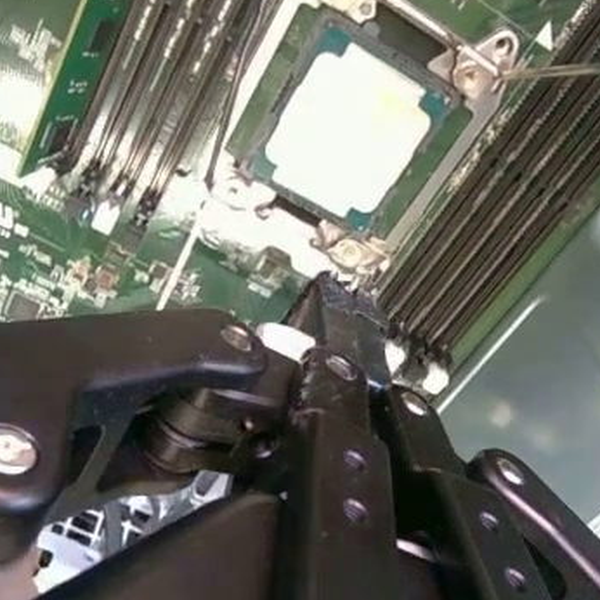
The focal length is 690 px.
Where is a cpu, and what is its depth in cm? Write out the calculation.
Location: (349, 122)
Opposite edges: (307, 198), (389, 67)
Size in pixels = √((389 - 307)² + (198 - 67)²) = 155 px
Physical size ≈ 4.8 cm
Distance from the camera = focal length · physical size / size in pixels = 690 · 4.8 / 155 = 21.4 cm
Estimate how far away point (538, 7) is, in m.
0.206
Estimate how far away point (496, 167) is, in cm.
22.9
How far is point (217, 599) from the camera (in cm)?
6.9
